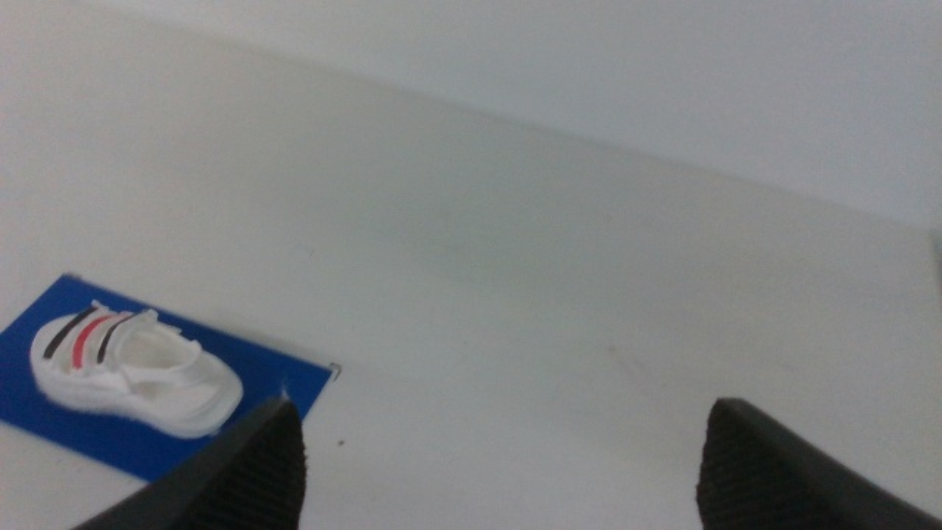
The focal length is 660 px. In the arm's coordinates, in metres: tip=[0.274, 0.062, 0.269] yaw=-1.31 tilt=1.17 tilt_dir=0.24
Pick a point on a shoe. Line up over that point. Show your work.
Shoe: at (133, 379)
Going straight down, the gripper lands: below the image
Error right in the image: about -0.181 m
Error up in the image: about 0.154 m
Image right, in the arm's axes = (cos(yaw), sin(yaw)) = (cos(-1.31), sin(-1.31)) = (0.258, -0.966)
Image up, in the arm's axes = (-sin(yaw), cos(yaw)) = (0.966, 0.258)
Move = error right * image right + error up * image up = -0.181 * (0.258, -0.966) + 0.154 * (0.966, 0.258) = (0.102, 0.215) m
Goal = tip + move = (0.274, 0.062) + (0.102, 0.215) = (0.376, 0.277) m
Distance to move = sqrt(0.102^2 + 0.215^2) = 0.238 m
Lined up before the move (within 0.02 m)? 0.238 >= 0.02, so no
